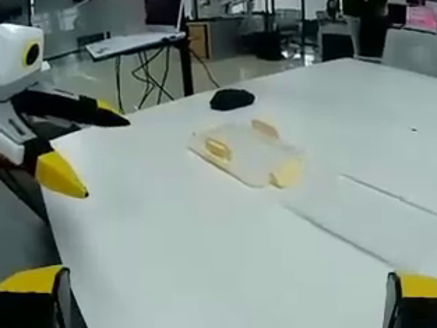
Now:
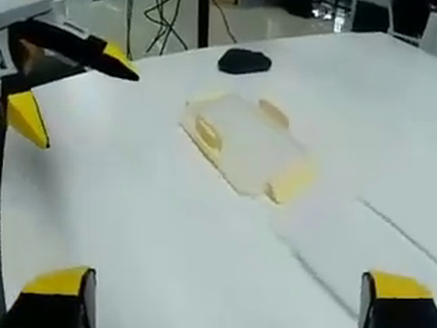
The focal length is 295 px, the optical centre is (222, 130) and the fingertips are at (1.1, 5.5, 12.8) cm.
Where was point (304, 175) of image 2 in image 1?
[300, 167]
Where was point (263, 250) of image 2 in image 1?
[278, 218]
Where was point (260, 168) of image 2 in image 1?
[263, 167]
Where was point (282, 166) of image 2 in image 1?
[281, 163]
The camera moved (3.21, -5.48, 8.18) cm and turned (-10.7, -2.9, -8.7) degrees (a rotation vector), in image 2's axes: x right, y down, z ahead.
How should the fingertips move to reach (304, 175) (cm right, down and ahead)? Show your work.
In image 1: (300, 167)
Lens distortion: small
Corrected for the turn = (300, 167) rotated by (10.7, 2.9, 8.7) degrees = (313, 125)
Parallax in y = 125 - 175 = -50 px
Pixels from centre = 125 - 130 = -5 px
Depth = (focal length · move down - pixels from centre · move ahead) / parallax = (295 · (-5.48) - (-5) · 8.18) / (-50) = (-1616.6 - (-40.9)) / (-50) = -1575.7 / (-50) = 31.5 cm
Right of the camera ≈ 9.1 cm
Down from the camera ≈ 5.1 cm
From the fingertips = (right, down, depth) - fingertips = (9.1, 5.1, 31.5) - (1.1, 5.5, 12.8) = (8.0, -0.4, 18.7) cm
Between the fingers? no
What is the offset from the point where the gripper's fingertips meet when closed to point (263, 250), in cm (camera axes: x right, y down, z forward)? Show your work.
In image 1: (278, 218)
Lens distortion: small
Corrected for the turn = (278, 218) rotated by (10.7, 2.9, 8.7) degrees = (282, 170)
Parallax in y = 170 - 250 = -80 px
Pixels from centre = 170 - 130 = 40 px
Depth = (focal length · move down - pixels from centre · move ahead) / parallax = (295 · (-5.48) - 40 · 8.18) / (-80) = (-1616.6 - 327.2) / (-80) = -1943.8 / (-80) = 24.3 cm
Right of the camera ≈ 3.6 cm
Down from the camera ≈ 10.7 cm
From the fingertips = (right, down, depth) - fingertips = (3.6, 10.7, 24.3) - (1.1, 5.5, 12.8) = (2.5, 5.2, 11.5) cm
Between the fingers? no
